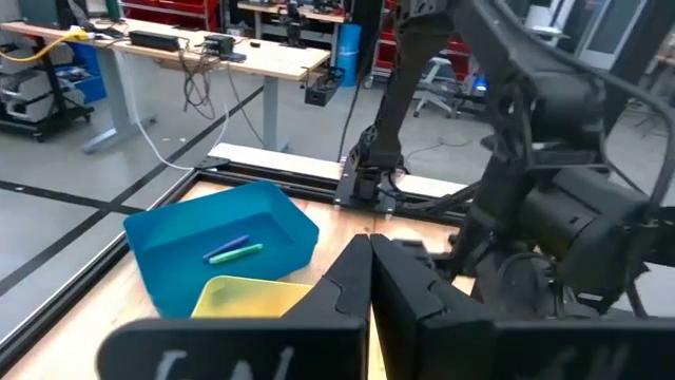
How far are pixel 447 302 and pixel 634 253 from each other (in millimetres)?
248

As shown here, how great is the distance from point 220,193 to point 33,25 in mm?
2476

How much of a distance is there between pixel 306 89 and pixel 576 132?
6.280 feet

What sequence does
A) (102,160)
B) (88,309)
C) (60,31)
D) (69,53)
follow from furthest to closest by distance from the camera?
(69,53) > (102,160) > (60,31) > (88,309)

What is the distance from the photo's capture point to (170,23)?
15.426 feet

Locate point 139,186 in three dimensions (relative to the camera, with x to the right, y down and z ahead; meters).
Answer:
(-1.305, -0.045, 2.206)

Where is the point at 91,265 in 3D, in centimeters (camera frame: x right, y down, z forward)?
(-37.0, 10.7, 50.2)

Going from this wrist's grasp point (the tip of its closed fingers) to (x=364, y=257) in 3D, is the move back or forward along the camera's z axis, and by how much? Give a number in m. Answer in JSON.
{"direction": "back", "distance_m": 0.023}

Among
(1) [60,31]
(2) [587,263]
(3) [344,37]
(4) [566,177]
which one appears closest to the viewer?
(2) [587,263]

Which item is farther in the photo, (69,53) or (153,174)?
(69,53)

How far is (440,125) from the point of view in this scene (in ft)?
12.16

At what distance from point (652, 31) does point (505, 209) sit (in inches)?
16.76

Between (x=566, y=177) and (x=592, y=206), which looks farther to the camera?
(x=566, y=177)

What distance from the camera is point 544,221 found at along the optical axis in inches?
9.96

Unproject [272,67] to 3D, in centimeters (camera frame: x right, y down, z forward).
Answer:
(-38.0, -71.0, 191.7)

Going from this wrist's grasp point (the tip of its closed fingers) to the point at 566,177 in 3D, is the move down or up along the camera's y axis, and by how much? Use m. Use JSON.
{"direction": "up", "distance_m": 0.031}

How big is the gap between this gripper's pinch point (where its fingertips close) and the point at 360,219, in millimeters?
591

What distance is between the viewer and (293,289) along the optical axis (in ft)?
1.48

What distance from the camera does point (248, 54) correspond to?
2.08m

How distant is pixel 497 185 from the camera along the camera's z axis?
11.78 inches

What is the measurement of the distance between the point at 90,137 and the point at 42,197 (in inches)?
33.10

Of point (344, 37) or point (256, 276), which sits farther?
point (344, 37)

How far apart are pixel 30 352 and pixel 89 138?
2.82 meters

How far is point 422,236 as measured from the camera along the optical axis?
67.1cm

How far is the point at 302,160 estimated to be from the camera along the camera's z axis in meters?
0.85

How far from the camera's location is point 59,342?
16.47 inches

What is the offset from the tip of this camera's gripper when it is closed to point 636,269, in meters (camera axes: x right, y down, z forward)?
(0.199, 0.035, 0.128)
